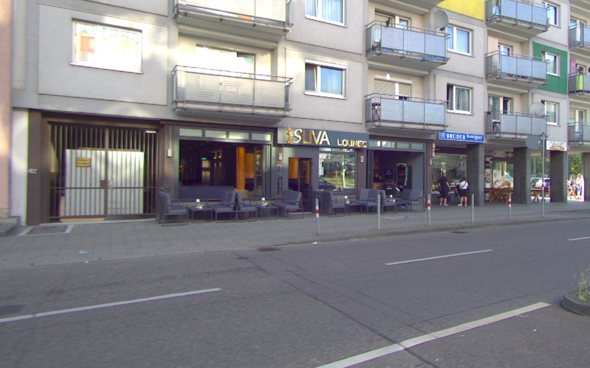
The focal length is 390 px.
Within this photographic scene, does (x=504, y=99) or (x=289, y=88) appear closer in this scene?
(x=289, y=88)

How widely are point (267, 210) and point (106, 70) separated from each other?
675 centimetres

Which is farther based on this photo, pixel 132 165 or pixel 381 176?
pixel 381 176

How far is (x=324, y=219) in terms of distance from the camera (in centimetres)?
1281

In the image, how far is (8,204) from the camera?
11.3m

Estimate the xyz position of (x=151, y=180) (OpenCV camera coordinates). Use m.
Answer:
(-5.67, -0.17, 16.09)

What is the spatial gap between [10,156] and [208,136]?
534 centimetres

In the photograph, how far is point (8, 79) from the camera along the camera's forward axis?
36.4ft

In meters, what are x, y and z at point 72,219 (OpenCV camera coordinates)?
(-6.58, 1.02, 12.30)

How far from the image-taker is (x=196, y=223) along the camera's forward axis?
11.9 metres

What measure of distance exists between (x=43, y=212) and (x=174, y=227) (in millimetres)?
4139

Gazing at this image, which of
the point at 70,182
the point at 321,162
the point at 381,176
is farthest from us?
the point at 381,176

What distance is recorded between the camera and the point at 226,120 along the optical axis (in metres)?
13.6

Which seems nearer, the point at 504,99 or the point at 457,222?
the point at 457,222

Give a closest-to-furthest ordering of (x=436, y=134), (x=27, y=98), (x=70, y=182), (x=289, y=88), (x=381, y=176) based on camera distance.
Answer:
1. (x=27, y=98)
2. (x=70, y=182)
3. (x=289, y=88)
4. (x=436, y=134)
5. (x=381, y=176)

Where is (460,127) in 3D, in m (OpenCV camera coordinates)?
(8.08, -2.63, 18.31)

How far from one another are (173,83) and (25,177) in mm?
4838

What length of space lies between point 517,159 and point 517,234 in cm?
1290

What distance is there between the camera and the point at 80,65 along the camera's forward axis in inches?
463

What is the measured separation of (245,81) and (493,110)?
41.7 ft

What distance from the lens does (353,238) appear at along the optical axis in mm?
9922

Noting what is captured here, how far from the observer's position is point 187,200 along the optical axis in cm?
1340

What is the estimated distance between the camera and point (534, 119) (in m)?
19.3
